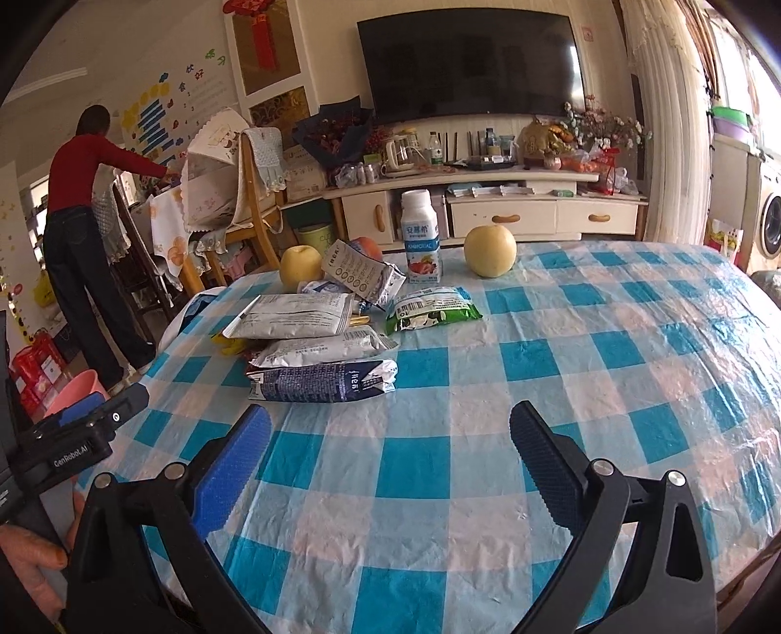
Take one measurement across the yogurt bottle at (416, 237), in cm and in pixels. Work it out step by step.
True span ≈ 5.2 cm
Edge pixels: (403, 239), (439, 235)
Span in pixels = √((439 - 403)² + (239 - 235)²) = 36 px
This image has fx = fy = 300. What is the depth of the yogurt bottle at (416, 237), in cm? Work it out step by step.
Depth = focal length · true span / span in pixels = 300 · 5.2 / 36 = 43.3 cm
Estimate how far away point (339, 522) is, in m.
0.185
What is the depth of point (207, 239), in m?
1.394
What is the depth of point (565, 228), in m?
1.342
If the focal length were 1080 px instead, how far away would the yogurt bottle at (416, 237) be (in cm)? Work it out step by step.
Depth = focal length · true span / span in pixels = 1080 · 5.2 / 36 = 156.0 cm
